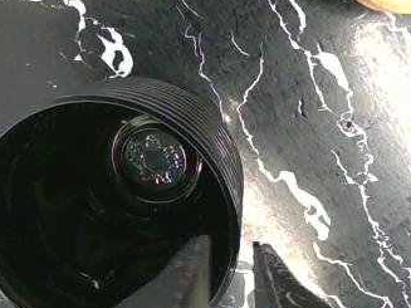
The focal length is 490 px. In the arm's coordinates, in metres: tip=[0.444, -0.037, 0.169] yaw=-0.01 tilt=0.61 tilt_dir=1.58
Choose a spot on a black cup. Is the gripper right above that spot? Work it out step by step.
Black cup: at (49, 248)
Spot straight below the gripper: (239, 158)
Error right in the picture ≈ -0.073 m
Error up in the picture ≈ -0.017 m
Picture right, in the arm's axes = (cos(yaw), sin(yaw)) = (cos(-0.01), sin(-0.01)) = (1.000, -0.010)
Picture up, in the arm's axes = (-sin(yaw), cos(yaw)) = (0.010, 1.000)
Move = error right × picture right + error up × picture up = -0.073 × (1.000, -0.010) + (-0.017) × (0.010, 1.000) = (-0.073, -0.016) m
Target = tip + move = (0.444, -0.037) + (-0.073, -0.016) = (0.371, -0.053) m
Length of the move = √((-0.073)² + (-0.016)²) = 0.075 m
Lined up (within 0.02 m)? 0.075 ≥ 0.02, so no
